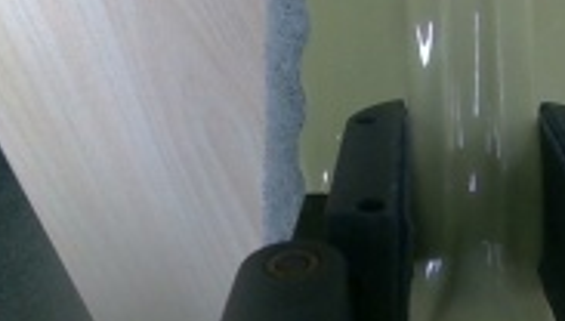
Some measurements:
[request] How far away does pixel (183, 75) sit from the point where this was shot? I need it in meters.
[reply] It's roughly 0.232 m from the lens.
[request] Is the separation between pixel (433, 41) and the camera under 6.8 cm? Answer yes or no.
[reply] no
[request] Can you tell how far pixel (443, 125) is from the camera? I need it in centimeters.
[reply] Around 9.4 cm.
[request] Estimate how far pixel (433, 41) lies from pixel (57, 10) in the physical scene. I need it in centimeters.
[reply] About 17.2 cm.
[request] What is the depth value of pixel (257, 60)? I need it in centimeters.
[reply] Depth: 22.5 cm.
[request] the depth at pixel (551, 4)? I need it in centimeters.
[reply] The depth is 10.0 cm.
